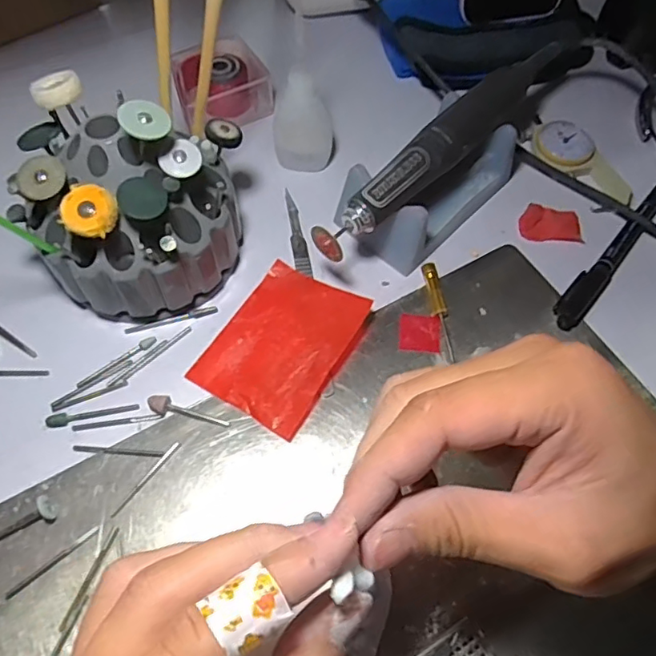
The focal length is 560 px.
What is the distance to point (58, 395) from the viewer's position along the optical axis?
0.923 feet

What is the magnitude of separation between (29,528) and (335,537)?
17.3 cm

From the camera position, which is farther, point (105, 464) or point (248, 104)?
point (248, 104)

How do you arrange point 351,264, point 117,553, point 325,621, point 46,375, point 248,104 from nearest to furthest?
point 325,621 < point 117,553 < point 46,375 < point 351,264 < point 248,104

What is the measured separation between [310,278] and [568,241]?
16.2 centimetres

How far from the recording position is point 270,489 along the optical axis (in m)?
0.260

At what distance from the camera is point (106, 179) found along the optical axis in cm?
25.3

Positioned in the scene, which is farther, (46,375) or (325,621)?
(46,375)

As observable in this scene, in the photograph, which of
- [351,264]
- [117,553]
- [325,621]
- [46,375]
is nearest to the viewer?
[325,621]

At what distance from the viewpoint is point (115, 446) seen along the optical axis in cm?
26.8

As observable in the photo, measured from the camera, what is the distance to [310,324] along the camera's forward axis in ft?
0.978

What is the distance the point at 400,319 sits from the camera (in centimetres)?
31.0

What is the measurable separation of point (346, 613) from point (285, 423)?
0.127 metres

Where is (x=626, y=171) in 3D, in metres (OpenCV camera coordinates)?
(0.213, -0.112, 0.397)

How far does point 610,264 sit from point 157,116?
0.843ft

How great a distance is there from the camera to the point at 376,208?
0.286m

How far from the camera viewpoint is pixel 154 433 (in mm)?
273

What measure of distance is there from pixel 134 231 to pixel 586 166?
0.946 feet

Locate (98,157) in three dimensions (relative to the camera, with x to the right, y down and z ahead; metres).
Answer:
(-0.103, -0.077, 0.253)

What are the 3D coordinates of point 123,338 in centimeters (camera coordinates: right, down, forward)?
(-10.9, 0.6, 29.9)

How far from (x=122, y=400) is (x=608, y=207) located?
12.28 inches

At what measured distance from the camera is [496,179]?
35.2 centimetres

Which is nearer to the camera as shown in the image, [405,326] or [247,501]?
[247,501]
